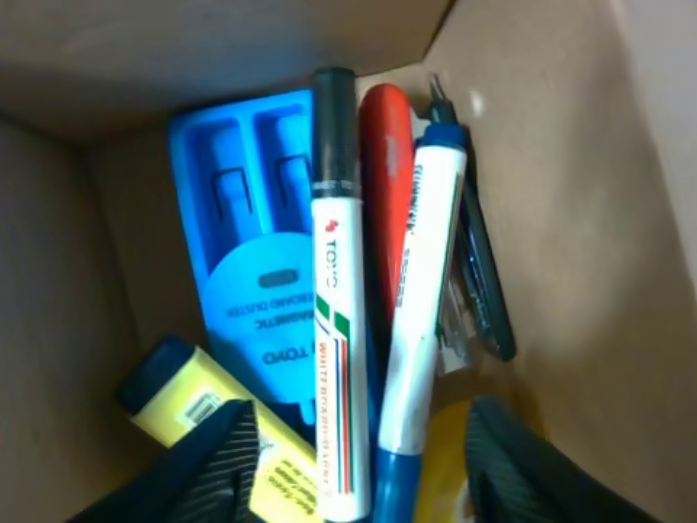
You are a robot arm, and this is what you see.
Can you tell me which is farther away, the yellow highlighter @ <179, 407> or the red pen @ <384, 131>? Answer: the red pen
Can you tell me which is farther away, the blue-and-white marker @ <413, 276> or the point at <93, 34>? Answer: the blue-and-white marker @ <413, 276>
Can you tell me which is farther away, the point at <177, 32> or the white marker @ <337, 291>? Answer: the white marker @ <337, 291>
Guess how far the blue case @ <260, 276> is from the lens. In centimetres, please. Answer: roughly 14.6 cm
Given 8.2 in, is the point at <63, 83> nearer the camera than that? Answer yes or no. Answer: yes
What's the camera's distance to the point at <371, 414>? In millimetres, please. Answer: roughly 140 mm
